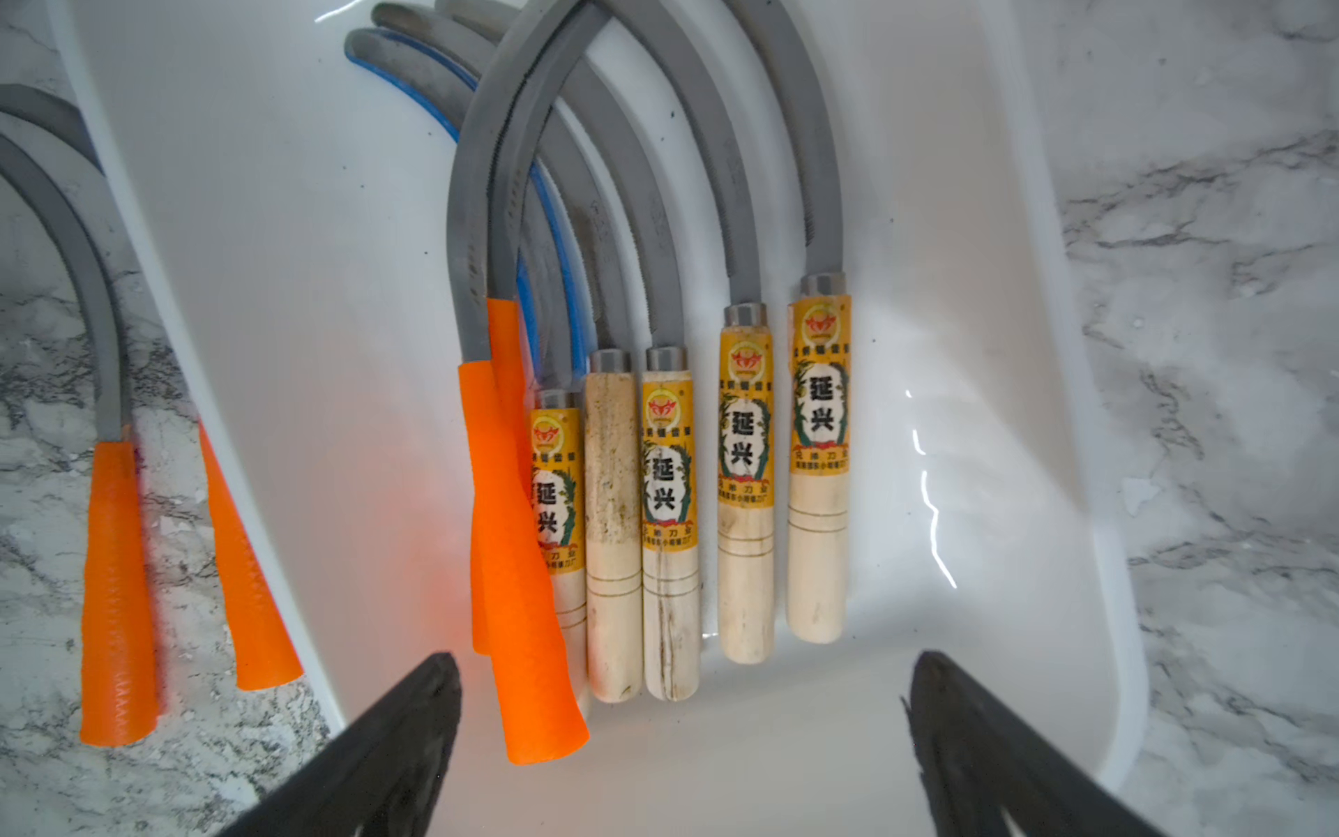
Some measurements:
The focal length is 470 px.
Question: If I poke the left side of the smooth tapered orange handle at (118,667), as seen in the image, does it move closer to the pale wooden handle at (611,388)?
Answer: yes

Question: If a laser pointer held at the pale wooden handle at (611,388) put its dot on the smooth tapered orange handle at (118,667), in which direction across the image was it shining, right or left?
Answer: left

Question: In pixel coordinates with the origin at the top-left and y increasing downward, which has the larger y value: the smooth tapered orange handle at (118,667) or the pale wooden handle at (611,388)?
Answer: the smooth tapered orange handle

